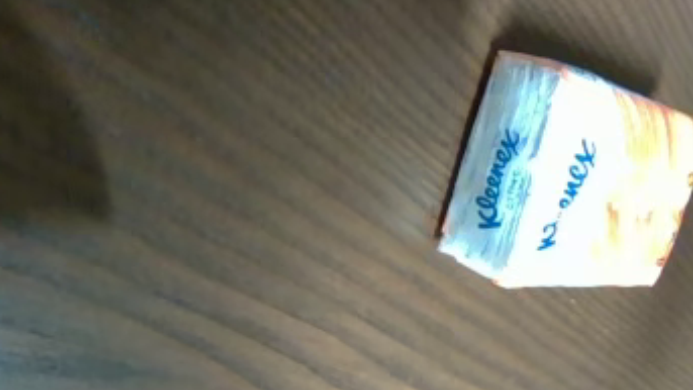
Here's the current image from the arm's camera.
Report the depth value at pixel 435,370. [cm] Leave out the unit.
19.1

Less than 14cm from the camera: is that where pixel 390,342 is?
No

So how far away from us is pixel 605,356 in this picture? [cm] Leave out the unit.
24.3

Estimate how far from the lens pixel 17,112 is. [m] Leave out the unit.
0.113

